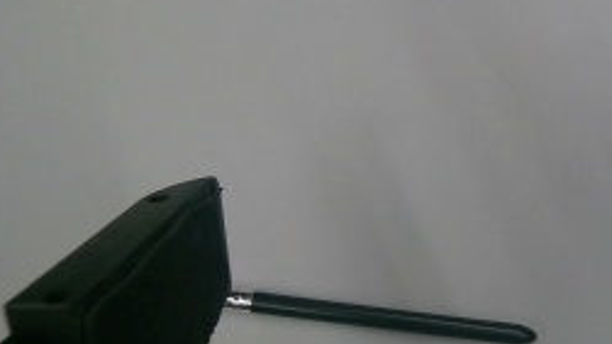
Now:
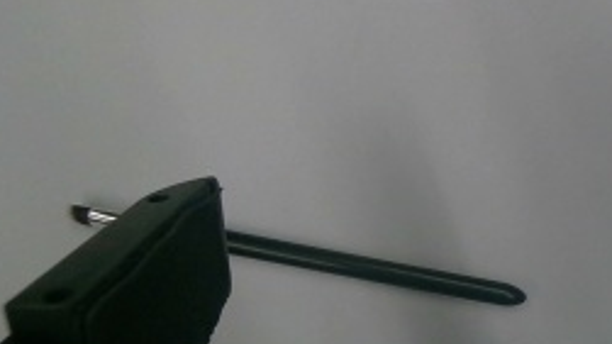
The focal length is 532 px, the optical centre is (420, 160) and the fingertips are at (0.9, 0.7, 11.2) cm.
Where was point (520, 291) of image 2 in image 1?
[530, 330]
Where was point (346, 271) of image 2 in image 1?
[345, 319]
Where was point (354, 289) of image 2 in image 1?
[351, 337]
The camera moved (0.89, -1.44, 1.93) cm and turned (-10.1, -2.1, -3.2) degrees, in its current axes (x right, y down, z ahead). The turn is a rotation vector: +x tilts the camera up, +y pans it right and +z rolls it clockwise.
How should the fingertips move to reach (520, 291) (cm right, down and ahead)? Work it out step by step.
In image 1: (530, 330)
Lens distortion: small
Corrected for the turn = (530, 330) rotated by (10.1, 2.1, 3.2) degrees = (539, 238)
Disparity in y = 238 − 291 = -53 px
Pixels from centre = 238 − 160 = 78 px
Depth = (focal length × move down − pixels from centre × move ahead) / disparity = (532 × (-1.44) − 78 × 1.93) / (-53) = (-766.08 − 150.54) / (-53) = -916.62 / (-53) = 17.3 cm
Right of the camera = (x − centre x) × depth / focal length = (520 − 420) × 17.3 / 532 = 3.3 cm
Down from the camera = (y − centre y) × depth / focal length = (291 − 160) × 17.3 / 532 = 4.3 cm
Offset = (right, down, depth) − fingertips = (3.3, 4.3, 17.3) − (0.9, 0.7, 11.2) = (2.4, 3.6, 6.1) cm
Between the fingers? no
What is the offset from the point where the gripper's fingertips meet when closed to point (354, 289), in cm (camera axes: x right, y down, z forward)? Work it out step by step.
In image 1: (351, 337)
Lens distortion: small
Corrected for the turn = (351, 337) rotated by (10.1, 2.1, 3.2) degrees = (366, 234)
Disparity in y = 234 − 289 = -55 px
Pixels from centre = 234 − 160 = 74 px
Depth = (focal length × move down − pixels from centre × move ahead) / disparity = (532 × (-1.44) − 74 × 1.93) / (-55) = (-766.08 − 142.82) / (-55) = -908.9 / (-55) = 16.5 cm
Right of the camera = (x − centre x) × depth / focal length = (354 − 420) × 16.5 / 532 = -2.0 cm
Down from the camera = (y − centre y) × depth / focal length = (289 − 160) × 16.5 / 532 = 4.0 cm
Offset = (right, down, depth) − fingertips = (-2.0, 4.0, 16.5) − (0.9, 0.7, 11.2) = (-2.9, 3.3, 5.3) cm
Between the fingers? no
